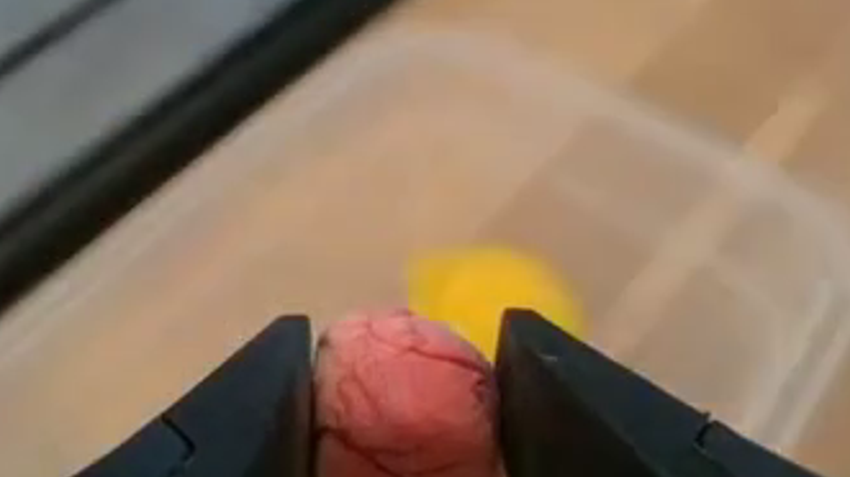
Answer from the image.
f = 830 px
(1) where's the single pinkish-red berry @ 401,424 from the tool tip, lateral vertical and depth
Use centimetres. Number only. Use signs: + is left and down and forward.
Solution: (0.0, 0.2, -1.2)
